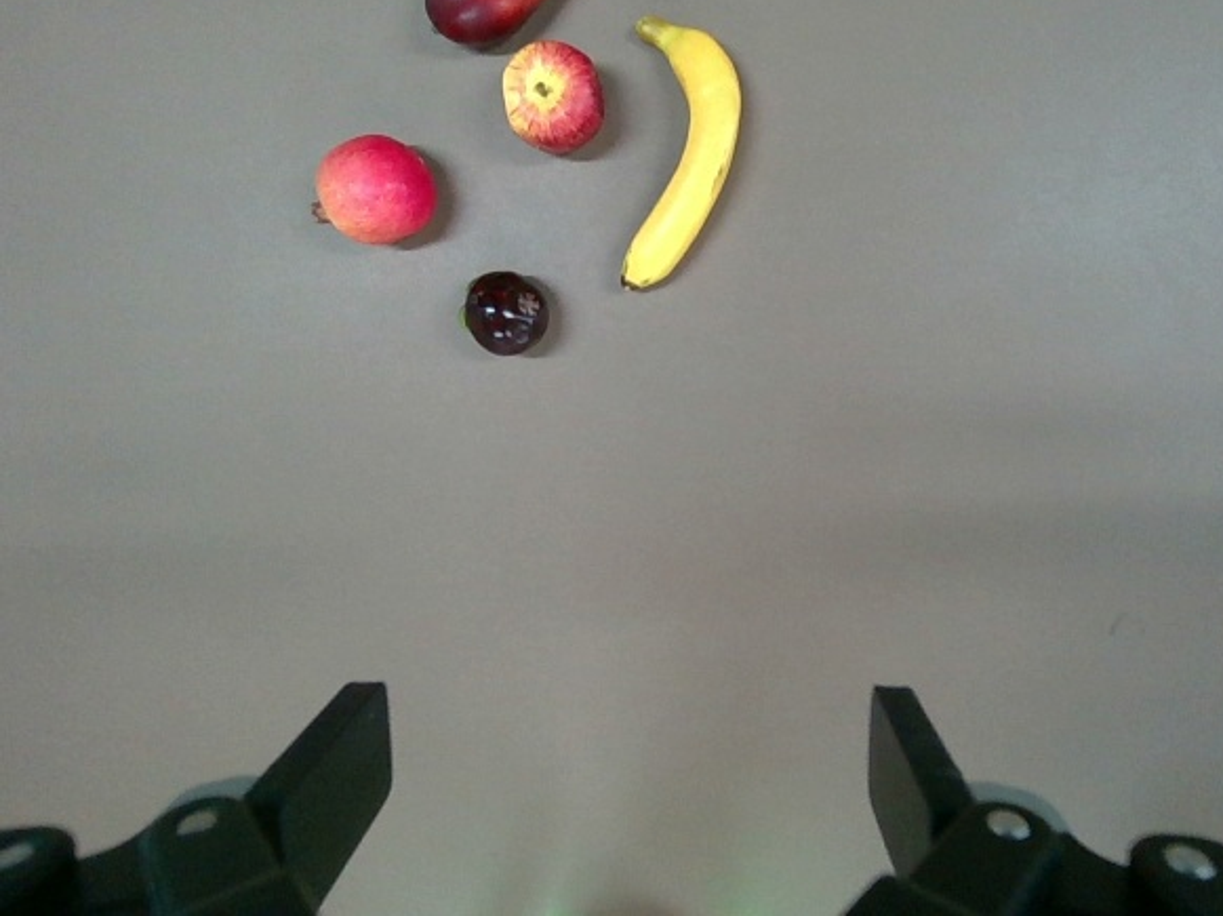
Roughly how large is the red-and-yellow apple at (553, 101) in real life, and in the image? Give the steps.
Real span ≈ 7.1 cm
Edge pixels: (553, 41), (553, 152)
Span in pixels = 152 - 41 = 111 px
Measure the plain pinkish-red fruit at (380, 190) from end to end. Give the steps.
Real span ≈ 8.1 cm
Edge pixels: (315, 186), (437, 194)
Span in pixels = √((437 - 315)² + (194 - 186)²) = 122 px
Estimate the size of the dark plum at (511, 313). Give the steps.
Real span ≈ 5.9 cm
Edge pixels: (464, 313), (548, 313)
Span in pixels = 548 - 464 = 84 px
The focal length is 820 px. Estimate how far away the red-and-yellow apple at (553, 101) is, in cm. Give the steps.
Depth = focal length · real span / span in pixels = 820 · 7.1 / 111 = 52.5 cm
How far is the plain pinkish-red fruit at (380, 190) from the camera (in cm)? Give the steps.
Depth = focal length · real span / span in pixels = 820 · 8.1 / 122 = 54.4 cm
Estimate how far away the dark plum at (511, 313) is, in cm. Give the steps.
Depth = focal length · real span / span in pixels = 820 · 5.9 / 84 = 57.6 cm
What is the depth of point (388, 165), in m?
0.554
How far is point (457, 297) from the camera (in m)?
0.628
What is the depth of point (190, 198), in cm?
62.9
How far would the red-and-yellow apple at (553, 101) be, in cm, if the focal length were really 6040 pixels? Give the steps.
Depth = focal length · real span / span in pixels = 6040 · 7.1 / 111 = 386.3 cm
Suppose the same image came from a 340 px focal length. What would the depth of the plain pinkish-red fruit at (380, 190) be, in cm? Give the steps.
Depth = focal length · real span / span in pixels = 340 · 8.1 / 122 = 22.6 cm
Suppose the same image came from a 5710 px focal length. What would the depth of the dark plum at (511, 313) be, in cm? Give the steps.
Depth = focal length · real span / span in pixels = 5710 · 5.9 / 84 = 401.1 cm
